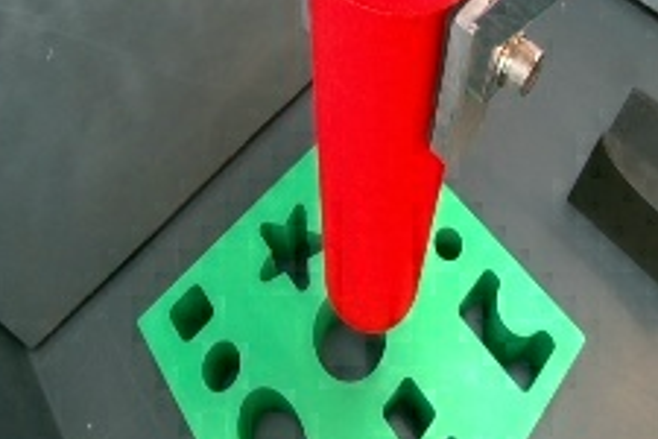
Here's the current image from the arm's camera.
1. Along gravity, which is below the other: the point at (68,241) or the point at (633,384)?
Of the point at (68,241) and the point at (633,384), the point at (633,384) is lower.
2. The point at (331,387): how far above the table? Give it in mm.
Measured up from the table, the point at (331,387) is at 49 mm.
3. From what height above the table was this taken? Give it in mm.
The lens's height over the table is 376 mm.
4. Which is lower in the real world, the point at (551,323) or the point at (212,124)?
The one that's lower is the point at (212,124).
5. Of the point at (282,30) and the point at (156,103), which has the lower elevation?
Of the point at (282,30) and the point at (156,103), the point at (282,30) is lower.
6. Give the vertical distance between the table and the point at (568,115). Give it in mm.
The point at (568,115) is 0 mm above the table.
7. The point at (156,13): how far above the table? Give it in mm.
Measured up from the table, the point at (156,13) is at 100 mm.
